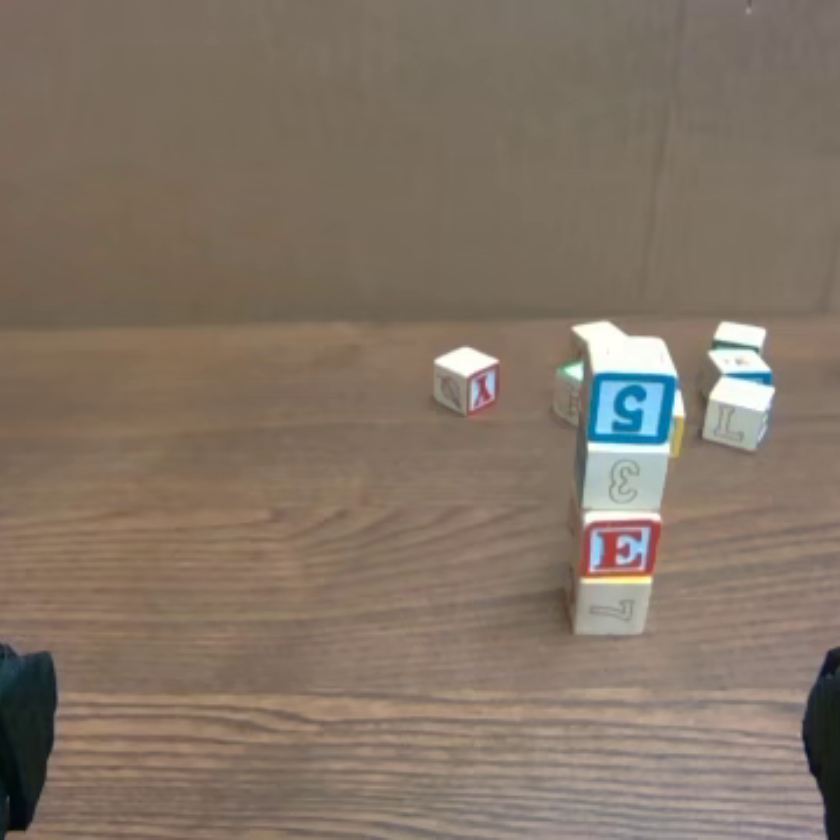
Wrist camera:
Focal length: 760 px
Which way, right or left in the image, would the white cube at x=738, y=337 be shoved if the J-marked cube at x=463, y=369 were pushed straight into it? Right
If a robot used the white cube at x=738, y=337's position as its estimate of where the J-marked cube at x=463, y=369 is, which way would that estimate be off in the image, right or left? Right
